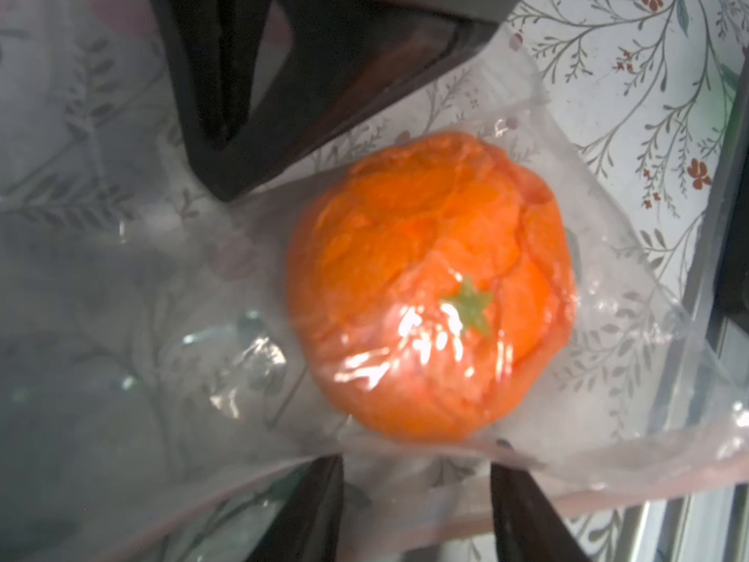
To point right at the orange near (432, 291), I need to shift 0.4 cm right and 4.6 cm up.
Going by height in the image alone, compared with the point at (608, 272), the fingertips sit lower.
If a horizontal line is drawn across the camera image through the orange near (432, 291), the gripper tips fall below it.
